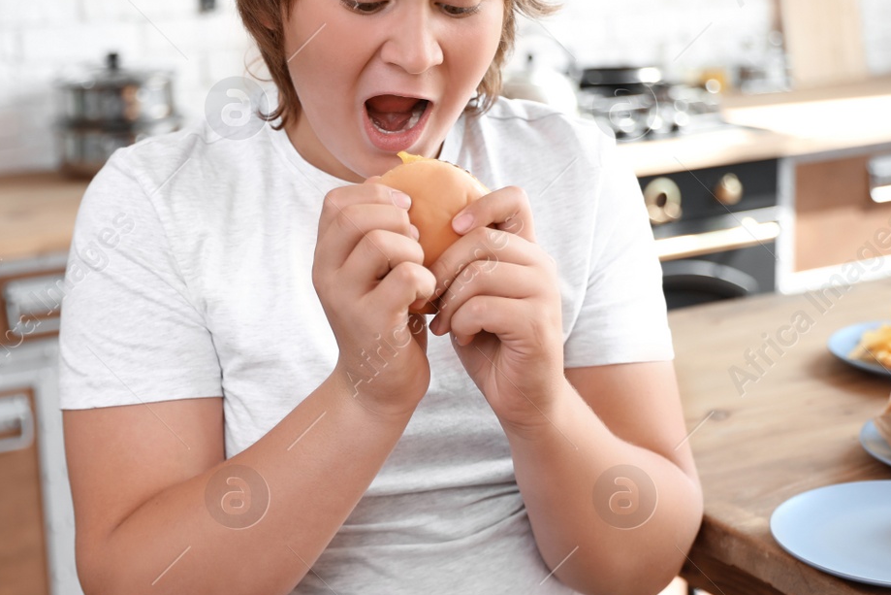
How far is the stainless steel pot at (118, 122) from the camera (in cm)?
271.9
